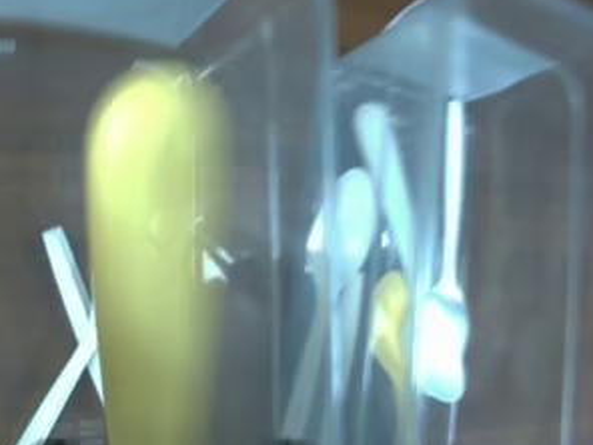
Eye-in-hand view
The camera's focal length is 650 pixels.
Q: Can you tell me which is farther away, the surface at (233, 313) or the surface at (29, 163)?
A: The surface at (233, 313).
Q: What depth does the camera see the surface at (411, 301) at?
A: 36.5 cm.
Q: Based on this photo, what's the distance between the surface at (1, 205) and the surface at (411, 301)?
A: 21.9 cm.
Q: the surface at (1, 205) or the surface at (483, 25) nearer to camera
A: The surface at (1, 205).
Q: From where this photo was taken, how far away is the surface at (455, 291)?
A: 38.9 cm.
Q: In this picture, how far from the camera is the surface at (367, 91)?
A: 36.7 cm.
